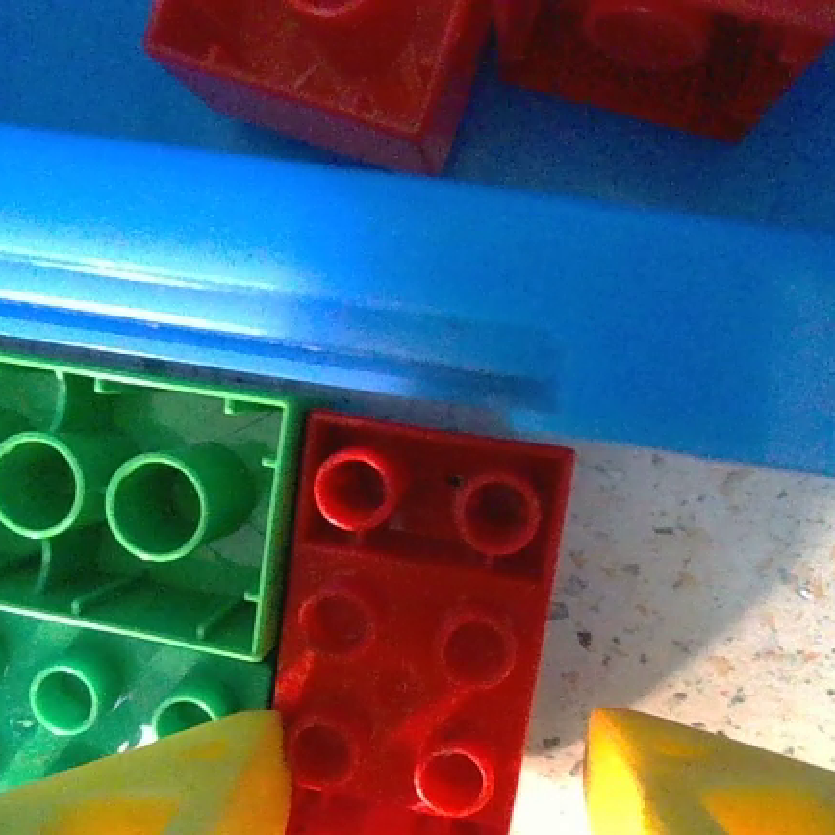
Operator: After a vertical flip of this frame, where would the green lego near (77, 495) appear: left or right?
Robot: left
Operator: If the wrist turned the camera away from the green lego near (77, 495), would it be turning right or left?
Robot: right
